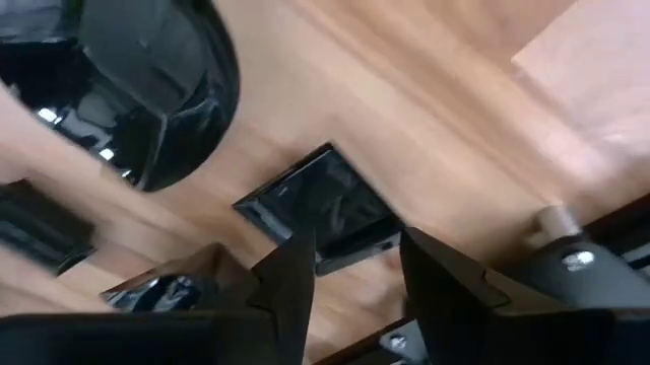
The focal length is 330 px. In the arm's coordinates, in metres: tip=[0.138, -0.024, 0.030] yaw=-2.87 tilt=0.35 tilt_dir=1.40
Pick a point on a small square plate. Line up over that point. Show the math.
Small square plate: pixel (320, 207)
Where the gripper would land: (370, 158)
Offset right in the picture ≈ -0.021 m
Offset up in the picture ≈ -0.019 m
Picture right, in the arm's axes = (cos(yaw), sin(yaw)) = (cos(-2.87), sin(-2.87)) = (-0.963, -0.268)
Picture up, in the arm's axes = (-sin(yaw), cos(yaw)) = (0.268, -0.963)
Move = offset right * picture right + offset up * picture up = -0.021 * (-0.963, -0.268) + (-0.019) * (0.268, -0.963) = (0.015, 0.024) m
New position = tip + move = (0.138, -0.024) + (0.015, 0.024) = (0.153, 0.000) m
Distance to move = sqrt(0.015^2 + 0.024^2) = 0.028 m
Already lined up (within 0.02 m)? 0.028 >= 0.02, so no
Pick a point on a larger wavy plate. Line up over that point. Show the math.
Larger wavy plate: pixel (152, 91)
Where the gripper would land: (370, 158)
Offset right in the picture ≈ -0.072 m
Offset up in the picture ≈ 0.040 m
Picture right, in the arm's axes = (cos(yaw), sin(yaw)) = (cos(-2.87), sin(-2.87)) = (-0.963, -0.268)
Picture up, in the arm's axes = (-sin(yaw), cos(yaw)) = (0.268, -0.963)
Move = offset right * picture right + offset up * picture up = -0.072 * (-0.963, -0.268) + 0.040 * (0.268, -0.963) = (0.080, -0.019) m
New position = tip + move = (0.138, -0.024) + (0.080, -0.019) = (0.218, -0.043) m
Distance to move = sqrt(0.080^2 + (-0.019)^2) = 0.082 m
Already lined up (within 0.02 m)? 0.082 >= 0.02, so no
